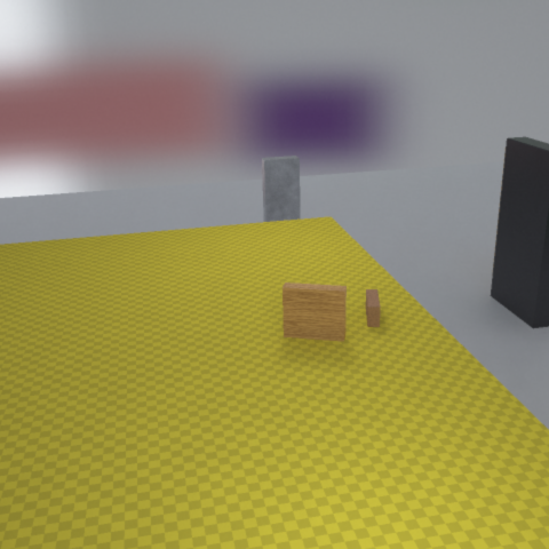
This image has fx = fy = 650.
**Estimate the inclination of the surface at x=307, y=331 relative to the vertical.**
0°

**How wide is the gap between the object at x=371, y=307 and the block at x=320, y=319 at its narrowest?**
0.055m

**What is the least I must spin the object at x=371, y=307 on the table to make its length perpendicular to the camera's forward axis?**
85°

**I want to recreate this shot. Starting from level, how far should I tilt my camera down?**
21°

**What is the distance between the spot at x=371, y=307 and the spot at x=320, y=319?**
0.107m

